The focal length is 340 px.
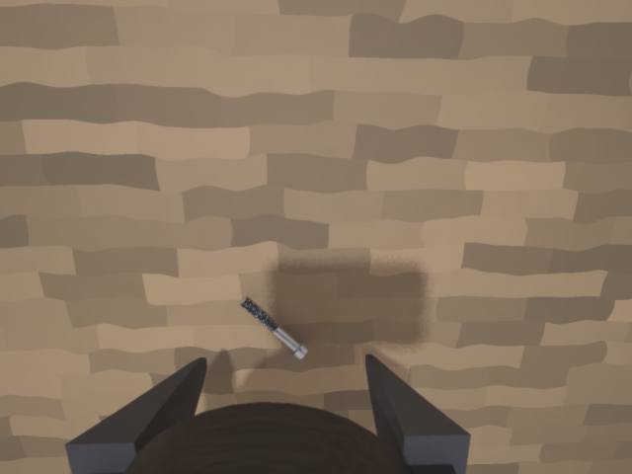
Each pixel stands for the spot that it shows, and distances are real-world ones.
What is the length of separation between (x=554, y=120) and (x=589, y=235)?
2.24 inches

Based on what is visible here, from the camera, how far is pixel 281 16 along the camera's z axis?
12.6 cm

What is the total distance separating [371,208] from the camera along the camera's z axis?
0.487ft

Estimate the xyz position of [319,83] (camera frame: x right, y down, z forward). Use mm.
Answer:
(1, -60, 133)

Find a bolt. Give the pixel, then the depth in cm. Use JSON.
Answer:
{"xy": [276, 329], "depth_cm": 15.7}

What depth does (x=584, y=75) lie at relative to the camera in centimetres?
13.7

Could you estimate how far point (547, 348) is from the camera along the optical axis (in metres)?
0.17

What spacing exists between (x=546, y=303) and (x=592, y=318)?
2.7 centimetres

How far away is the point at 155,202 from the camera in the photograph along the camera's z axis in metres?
0.14

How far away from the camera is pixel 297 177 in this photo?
0.14 metres

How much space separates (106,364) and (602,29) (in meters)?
0.26

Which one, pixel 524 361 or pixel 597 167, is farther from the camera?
pixel 524 361

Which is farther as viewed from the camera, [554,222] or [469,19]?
[554,222]

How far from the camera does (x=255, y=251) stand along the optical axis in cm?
15.2

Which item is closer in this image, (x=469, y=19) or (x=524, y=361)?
(x=469, y=19)

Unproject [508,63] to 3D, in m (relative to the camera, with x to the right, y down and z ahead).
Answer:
(0.076, -0.069, 0.134)

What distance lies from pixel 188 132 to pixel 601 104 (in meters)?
0.17

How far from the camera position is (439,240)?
0.15 metres
